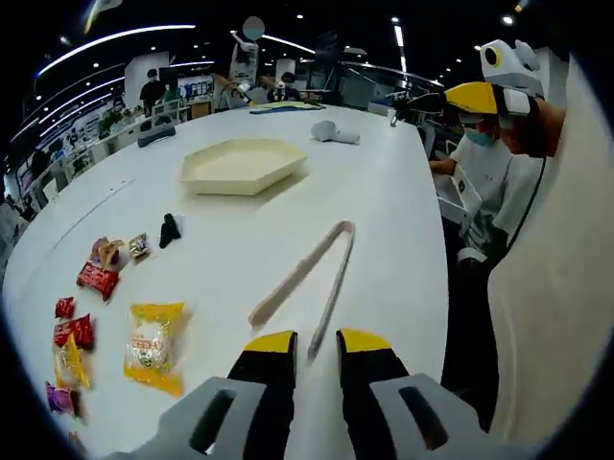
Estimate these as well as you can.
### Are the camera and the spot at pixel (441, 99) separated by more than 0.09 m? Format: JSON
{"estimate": true}

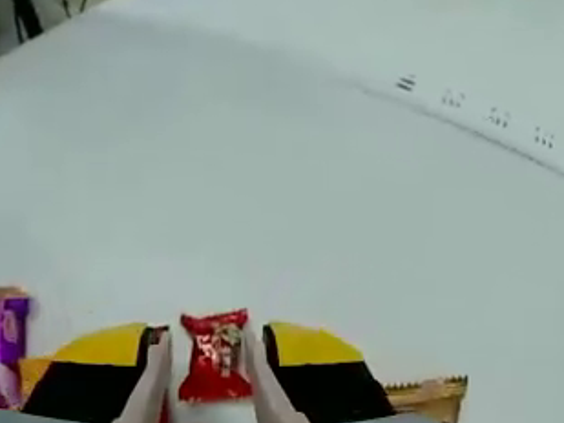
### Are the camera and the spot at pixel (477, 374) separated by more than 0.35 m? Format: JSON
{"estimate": false}

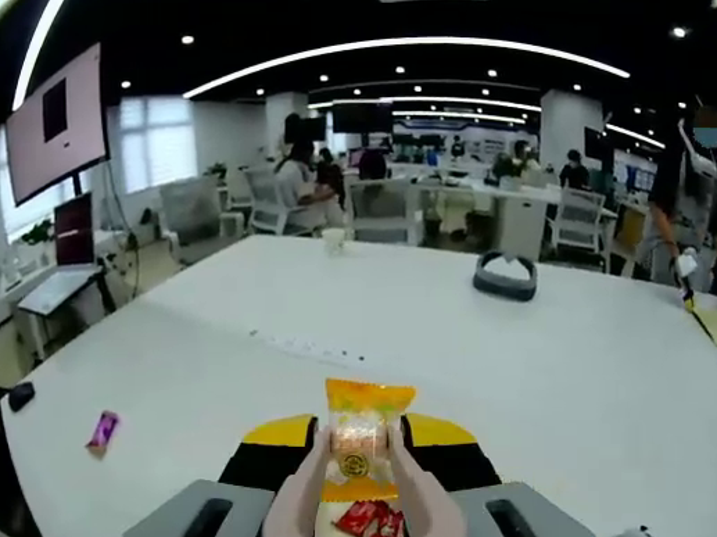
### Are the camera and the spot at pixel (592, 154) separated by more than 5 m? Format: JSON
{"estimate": false}

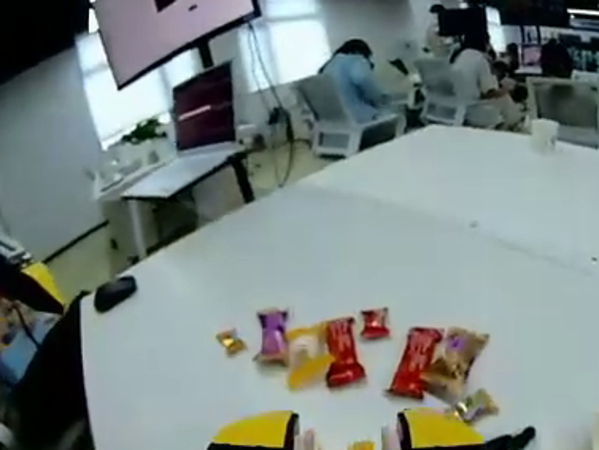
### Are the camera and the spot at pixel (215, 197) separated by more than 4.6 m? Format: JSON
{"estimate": false}

